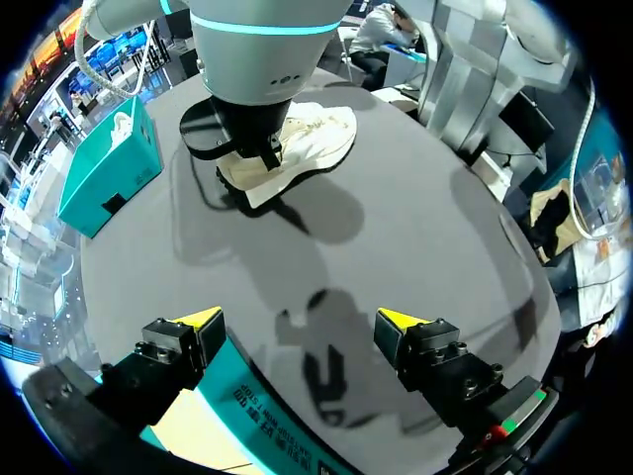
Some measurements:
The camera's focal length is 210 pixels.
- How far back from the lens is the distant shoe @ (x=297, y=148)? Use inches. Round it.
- 12 in
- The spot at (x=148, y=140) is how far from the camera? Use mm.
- 380 mm
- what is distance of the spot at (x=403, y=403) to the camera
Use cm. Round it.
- 22 cm
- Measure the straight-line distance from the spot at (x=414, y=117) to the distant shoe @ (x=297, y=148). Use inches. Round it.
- 35 in
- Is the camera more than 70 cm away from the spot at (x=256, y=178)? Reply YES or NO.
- NO
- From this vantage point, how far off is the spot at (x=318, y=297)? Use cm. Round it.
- 29 cm
